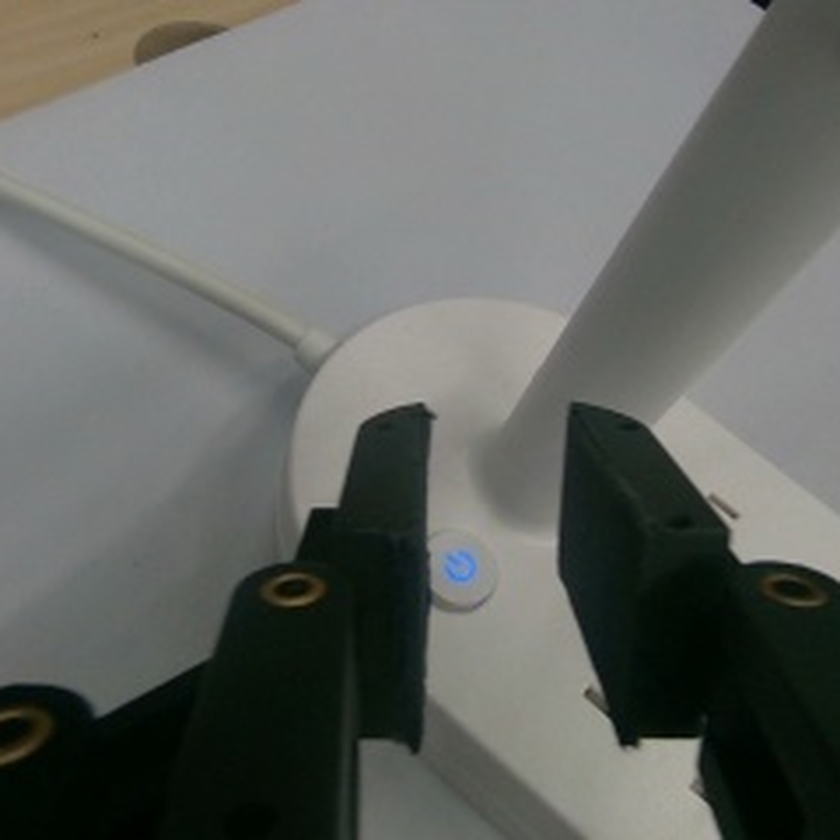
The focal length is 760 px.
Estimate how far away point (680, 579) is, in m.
0.07
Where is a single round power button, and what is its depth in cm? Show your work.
Pixel: (463, 572)
Edges: (460, 532), (465, 609)
Span in pixels = √((465 − 460)² + (609 − 532)²) = 77 px
Actual span ≈ 1.5 cm
Depth = focal length × actual span / span in pixels = 760 × 1.5 / 77 = 14.8 cm
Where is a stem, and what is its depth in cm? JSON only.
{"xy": [715, 225], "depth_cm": 9.2}
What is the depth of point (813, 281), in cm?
27.1
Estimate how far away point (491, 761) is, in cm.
13.2
